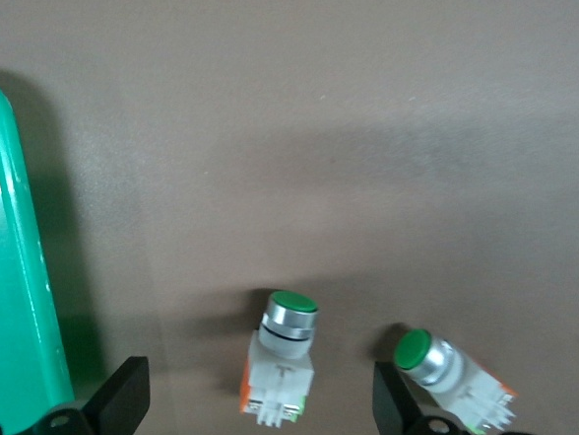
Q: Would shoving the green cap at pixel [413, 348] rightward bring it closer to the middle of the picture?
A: no
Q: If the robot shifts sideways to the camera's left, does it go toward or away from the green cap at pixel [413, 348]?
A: away from
